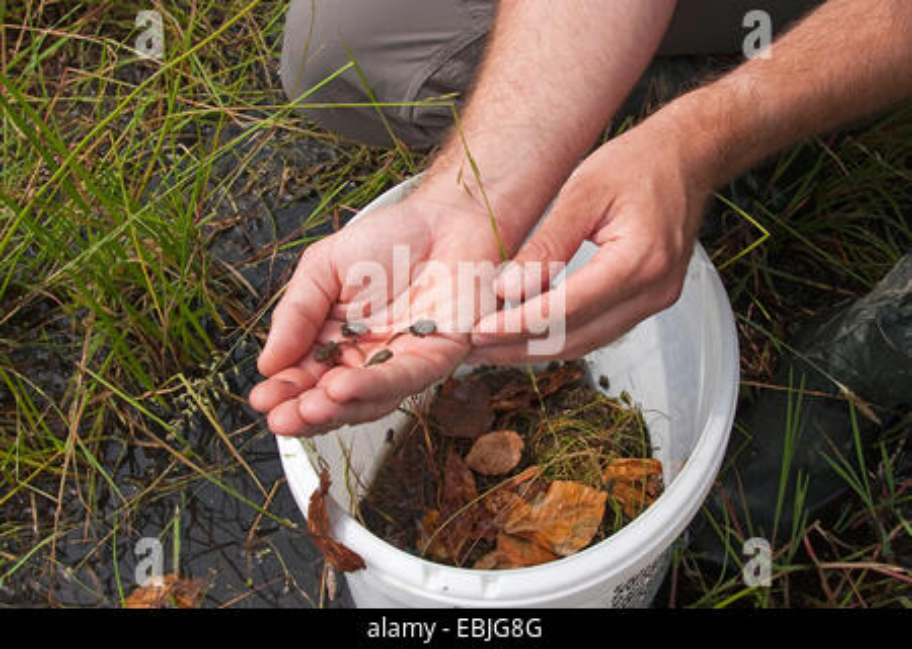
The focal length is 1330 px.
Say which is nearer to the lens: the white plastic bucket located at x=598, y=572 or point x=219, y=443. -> The white plastic bucket located at x=598, y=572, by the look of it.
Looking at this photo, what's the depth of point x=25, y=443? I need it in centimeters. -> I'd estimate 97.9 centimeters.
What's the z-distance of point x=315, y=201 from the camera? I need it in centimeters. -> That's 110.2 centimeters.
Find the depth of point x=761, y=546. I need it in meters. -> It's about 0.924 meters away.
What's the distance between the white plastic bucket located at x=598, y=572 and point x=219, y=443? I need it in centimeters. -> Just about 34.6 centimeters.
